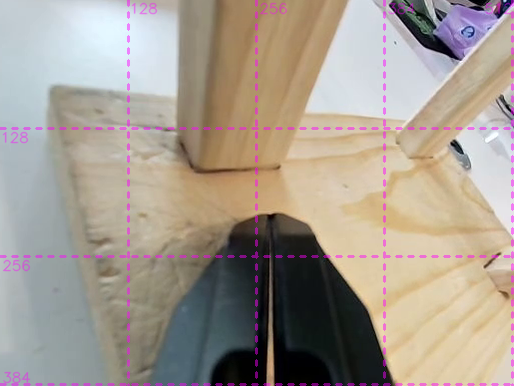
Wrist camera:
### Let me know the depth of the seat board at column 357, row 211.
Approx. 13.5cm.

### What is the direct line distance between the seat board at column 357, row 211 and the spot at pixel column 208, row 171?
Approx. 7.0cm.

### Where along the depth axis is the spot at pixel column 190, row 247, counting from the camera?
Approx. 9.0cm.

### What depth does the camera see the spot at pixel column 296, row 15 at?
Approx. 8.7cm.

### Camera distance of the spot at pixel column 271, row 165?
Approx. 12.1cm.

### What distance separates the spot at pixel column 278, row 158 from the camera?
Approx. 12.1cm.

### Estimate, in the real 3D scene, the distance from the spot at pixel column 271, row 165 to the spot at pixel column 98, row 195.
Approx. 6.2cm.

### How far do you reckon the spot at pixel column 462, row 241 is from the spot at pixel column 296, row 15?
Approx. 15.1cm.

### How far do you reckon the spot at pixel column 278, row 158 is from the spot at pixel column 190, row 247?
Approx. 5.1cm.

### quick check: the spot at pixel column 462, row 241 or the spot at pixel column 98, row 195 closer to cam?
The spot at pixel column 98, row 195.

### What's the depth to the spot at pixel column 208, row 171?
Approx. 10.8cm.

